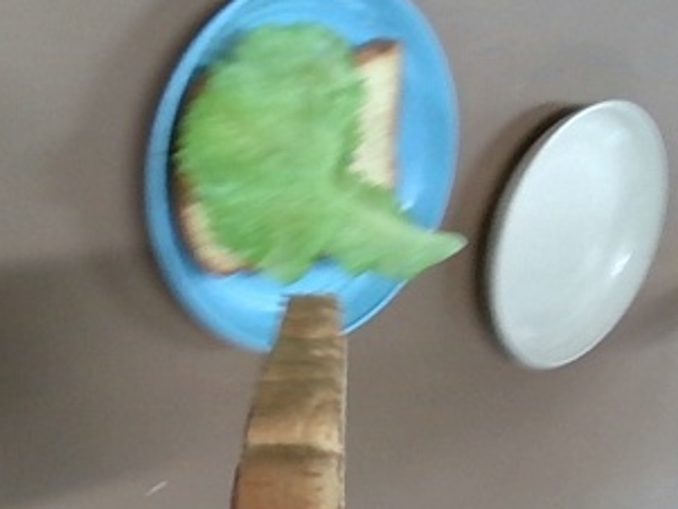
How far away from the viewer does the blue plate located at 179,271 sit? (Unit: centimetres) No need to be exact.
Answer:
43 cm.
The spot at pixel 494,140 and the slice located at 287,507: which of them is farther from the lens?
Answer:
The spot at pixel 494,140.
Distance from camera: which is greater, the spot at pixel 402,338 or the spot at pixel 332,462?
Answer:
The spot at pixel 402,338.
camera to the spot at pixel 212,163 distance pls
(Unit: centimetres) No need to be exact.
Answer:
43 cm.
